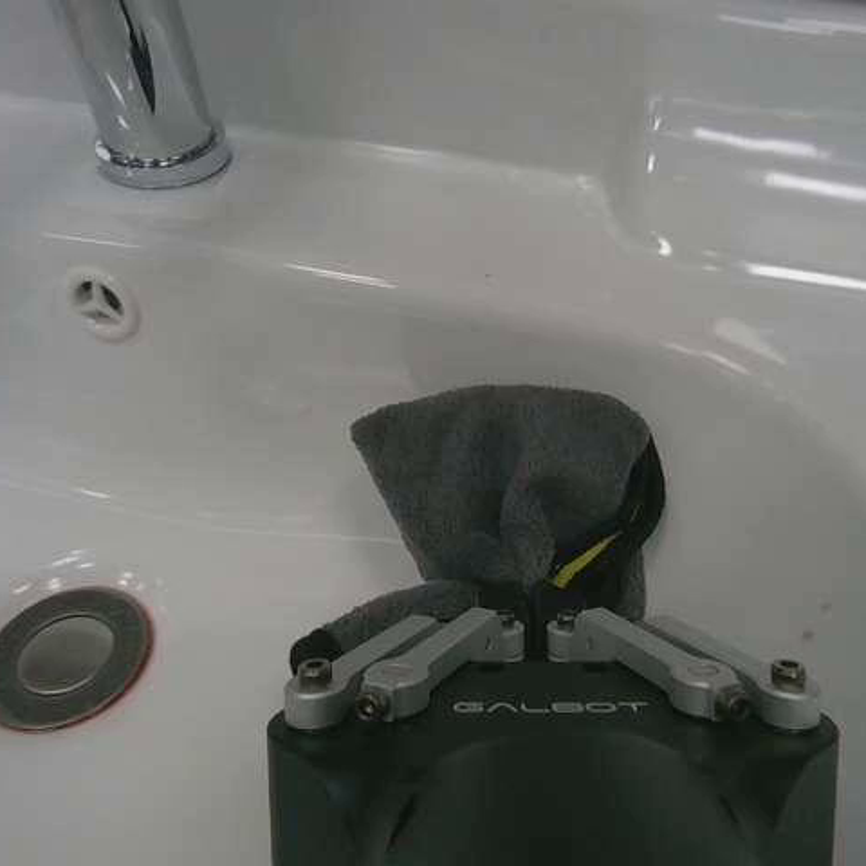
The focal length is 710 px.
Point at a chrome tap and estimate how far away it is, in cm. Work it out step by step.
Pixel: (161, 139)
Edges: (91, 100), (195, 70)
Apparent size = √((195 - 91)² + (100 - 70)²) = 108 px
Physical size ≈ 4.0 cm
Depth = focal length × physical size / apparent size = 710 × 4.0 / 108 = 26.3 cm
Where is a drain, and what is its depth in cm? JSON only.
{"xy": [56, 666], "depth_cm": 27.1}
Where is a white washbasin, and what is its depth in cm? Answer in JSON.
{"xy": [637, 202], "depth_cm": 27.6}
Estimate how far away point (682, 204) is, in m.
0.267
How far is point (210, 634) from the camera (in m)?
0.280
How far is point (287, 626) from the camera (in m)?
0.283
